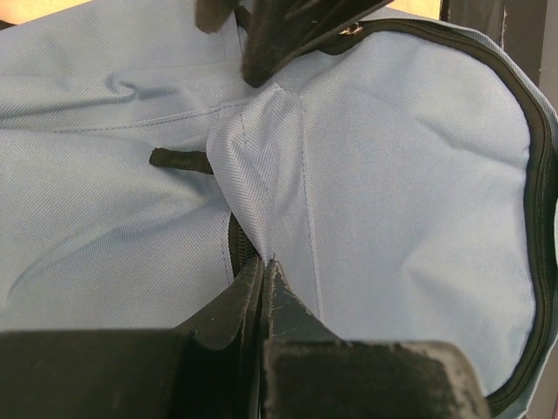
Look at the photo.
- What's the depth of the black zipper track at (539, 157) in this frame?
A. 23.7 centimeters
B. 50.3 centimeters
- A. 23.7 centimeters
- The spot at (484, 122) from the black zipper track at (539, 157), distance?
A. 5.0 centimeters
B. 2.3 centimeters
- A. 5.0 centimeters
- Between the spot at (506, 144) and the spot at (123, 264), how far is it?
A. 26.0 centimeters
B. 18.0 centimeters
- A. 26.0 centimeters
- How far from the camera would you say the spot at (404, 177) is?
A. 41.0 centimeters
B. 23.0 centimeters
- B. 23.0 centimeters
- How far is the spot at (404, 177) away from the spot at (114, 17)?
A. 13.6 centimeters
B. 20.7 centimeters
C. 31.5 centimeters
- B. 20.7 centimeters
